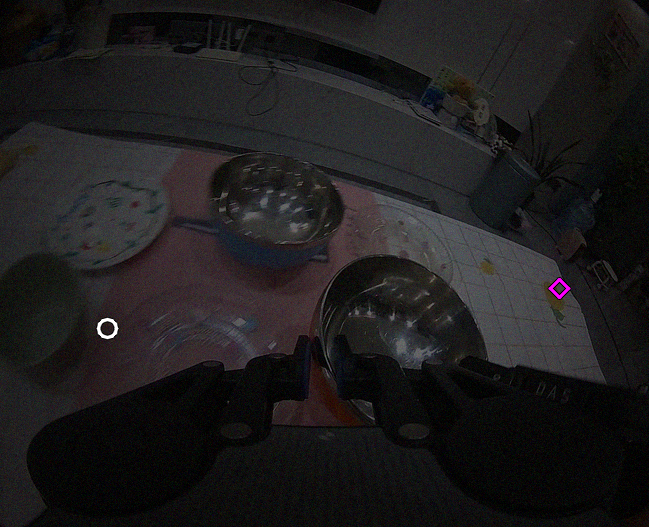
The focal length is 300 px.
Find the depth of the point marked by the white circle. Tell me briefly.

0.210 metres.

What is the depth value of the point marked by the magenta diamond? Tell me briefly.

Approximately 0.547 metres.

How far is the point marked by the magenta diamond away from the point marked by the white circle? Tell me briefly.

I'd say 0.805 metres.

